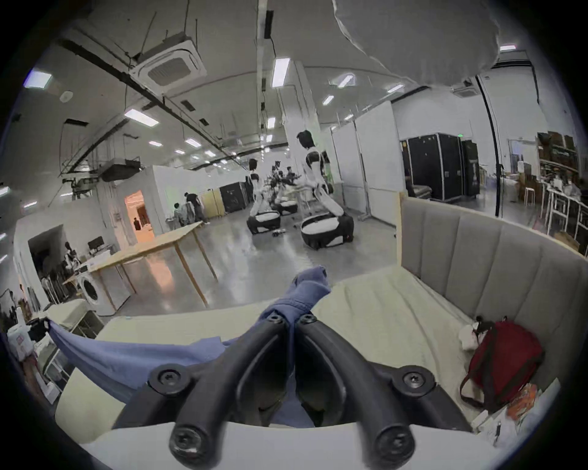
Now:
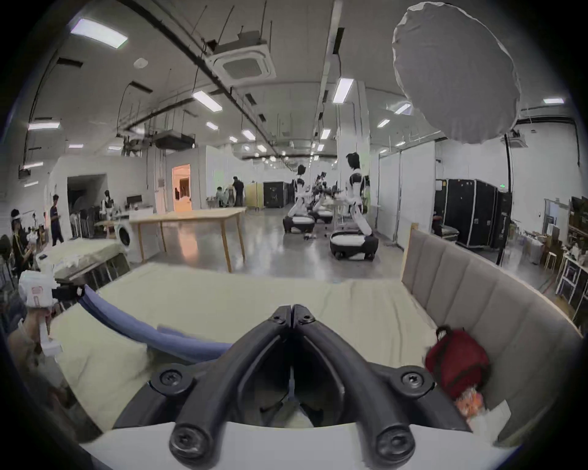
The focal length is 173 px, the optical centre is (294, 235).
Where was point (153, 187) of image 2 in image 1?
[111, 224]
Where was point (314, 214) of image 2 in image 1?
[277, 207]
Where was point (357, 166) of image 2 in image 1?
[311, 145]
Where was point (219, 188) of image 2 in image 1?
[176, 205]
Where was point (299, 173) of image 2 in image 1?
[252, 167]
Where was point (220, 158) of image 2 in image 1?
[171, 174]
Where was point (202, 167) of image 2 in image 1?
[154, 189]
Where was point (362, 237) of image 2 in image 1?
[335, 219]
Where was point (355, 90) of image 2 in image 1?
[293, 70]
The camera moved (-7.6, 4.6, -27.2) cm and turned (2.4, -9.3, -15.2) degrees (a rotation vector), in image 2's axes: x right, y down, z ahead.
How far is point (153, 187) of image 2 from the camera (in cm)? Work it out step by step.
Match in image 1: (111, 224)
Lens distortion: too large to triangulate
Estimated depth ≈ 571.7 cm
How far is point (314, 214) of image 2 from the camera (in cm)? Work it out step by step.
Match in image 1: (277, 207)
Lens distortion: small
With the camera's turn undone = (277, 207) rotated by (-2.4, 9.3, 15.2) degrees = (312, 215)
Parallax in x = 312 - 314 = -2 px, too small to triangulate
Estimated depth ≈ 465.4 cm
